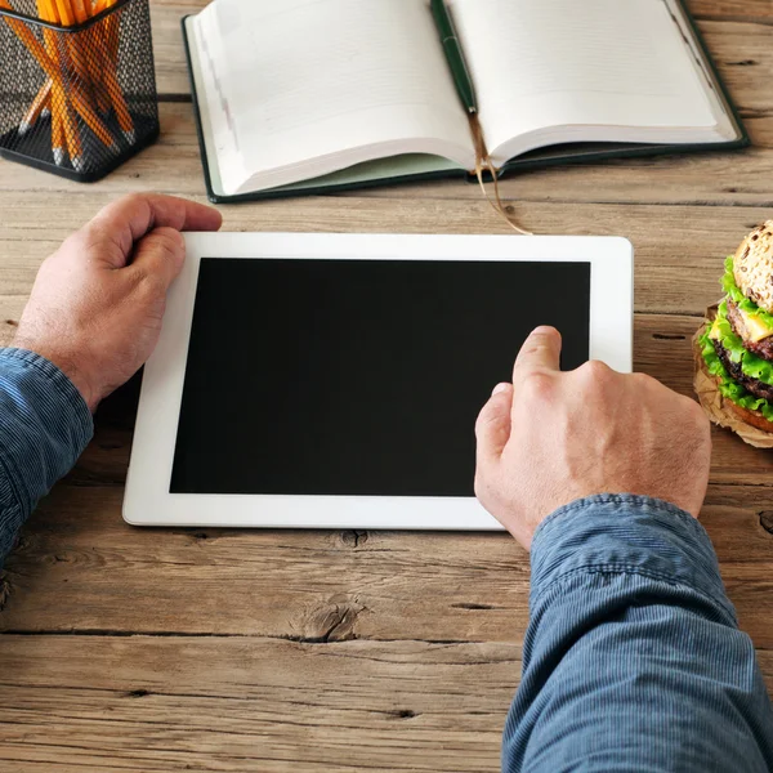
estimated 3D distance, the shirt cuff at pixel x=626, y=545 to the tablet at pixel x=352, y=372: 18.7 cm
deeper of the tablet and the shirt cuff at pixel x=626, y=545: the tablet
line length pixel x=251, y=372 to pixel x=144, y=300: 6.6 cm
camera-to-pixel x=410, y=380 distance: 75.1 cm
